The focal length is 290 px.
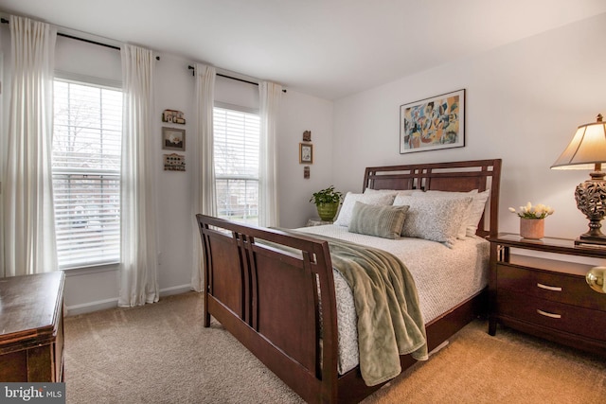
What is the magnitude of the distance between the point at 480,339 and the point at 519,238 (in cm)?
82

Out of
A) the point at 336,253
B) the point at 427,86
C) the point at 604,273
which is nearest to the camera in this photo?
the point at 604,273

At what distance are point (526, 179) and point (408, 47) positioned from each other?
165cm

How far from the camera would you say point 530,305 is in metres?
2.12

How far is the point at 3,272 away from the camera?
234 centimetres

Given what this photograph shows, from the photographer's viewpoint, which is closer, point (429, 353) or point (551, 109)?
point (429, 353)

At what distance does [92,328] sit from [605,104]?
14.6ft

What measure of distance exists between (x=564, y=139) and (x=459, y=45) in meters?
1.24

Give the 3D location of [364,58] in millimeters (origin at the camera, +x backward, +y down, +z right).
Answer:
(-3076, -1510, 641)

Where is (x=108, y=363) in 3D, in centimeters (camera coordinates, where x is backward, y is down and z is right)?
(-194, 107, -129)

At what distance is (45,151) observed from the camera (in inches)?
97.1

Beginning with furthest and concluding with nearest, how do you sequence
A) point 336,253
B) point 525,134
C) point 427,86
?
point 427,86, point 525,134, point 336,253

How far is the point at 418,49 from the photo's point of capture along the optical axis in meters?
2.88

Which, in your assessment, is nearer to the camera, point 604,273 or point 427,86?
point 604,273

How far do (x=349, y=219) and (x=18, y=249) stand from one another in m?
2.89

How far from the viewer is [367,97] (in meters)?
4.05

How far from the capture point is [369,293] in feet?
4.70

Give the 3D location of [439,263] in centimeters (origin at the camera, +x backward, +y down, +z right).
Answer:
(-202, 42, 94)

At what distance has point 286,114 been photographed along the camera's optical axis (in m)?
4.07

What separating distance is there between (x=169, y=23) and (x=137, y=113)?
89 cm

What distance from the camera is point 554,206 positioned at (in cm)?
251

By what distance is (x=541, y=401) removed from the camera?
5.20 feet

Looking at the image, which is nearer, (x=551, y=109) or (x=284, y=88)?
(x=551, y=109)
